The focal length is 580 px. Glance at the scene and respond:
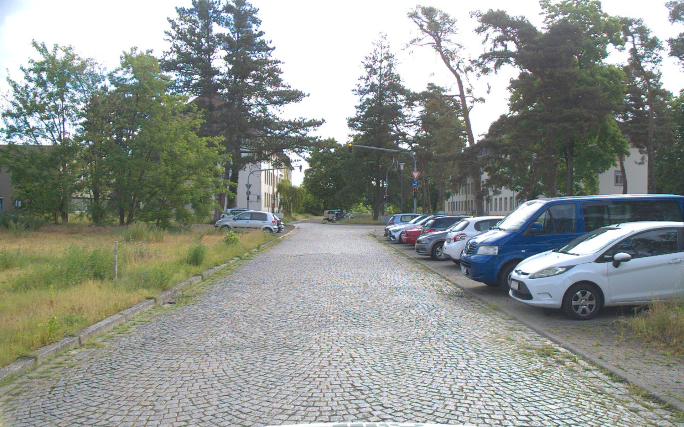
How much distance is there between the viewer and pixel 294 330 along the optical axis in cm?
750

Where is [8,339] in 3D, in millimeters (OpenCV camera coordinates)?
(-3803, 1383, 6442)

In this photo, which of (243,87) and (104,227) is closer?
(104,227)

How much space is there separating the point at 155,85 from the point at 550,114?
24.5 metres

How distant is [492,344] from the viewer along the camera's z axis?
690 centimetres

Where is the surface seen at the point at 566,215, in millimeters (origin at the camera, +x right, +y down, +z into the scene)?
(4786, 119, 12584)

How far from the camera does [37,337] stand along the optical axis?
6319 millimetres

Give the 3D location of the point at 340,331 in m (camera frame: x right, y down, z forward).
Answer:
(-0.09, 1.52, 7.57)

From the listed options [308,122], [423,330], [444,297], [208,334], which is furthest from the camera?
[308,122]

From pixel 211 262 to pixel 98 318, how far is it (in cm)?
758

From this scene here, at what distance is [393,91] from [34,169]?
161 ft

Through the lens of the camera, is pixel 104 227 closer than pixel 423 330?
No

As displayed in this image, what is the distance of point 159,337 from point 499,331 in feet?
14.9

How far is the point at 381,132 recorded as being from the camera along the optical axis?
7529cm

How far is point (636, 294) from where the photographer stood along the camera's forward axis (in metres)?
9.16

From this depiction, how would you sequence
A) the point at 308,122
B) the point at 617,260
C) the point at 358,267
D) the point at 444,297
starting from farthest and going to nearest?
the point at 308,122 → the point at 358,267 → the point at 444,297 → the point at 617,260

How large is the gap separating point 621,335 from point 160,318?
6.58 m

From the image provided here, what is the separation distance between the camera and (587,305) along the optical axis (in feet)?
29.8

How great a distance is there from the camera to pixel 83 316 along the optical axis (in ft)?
25.8

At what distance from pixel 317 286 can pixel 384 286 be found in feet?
4.97

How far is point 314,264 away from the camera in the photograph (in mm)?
16710

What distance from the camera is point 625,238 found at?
930cm

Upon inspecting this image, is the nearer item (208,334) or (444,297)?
(208,334)
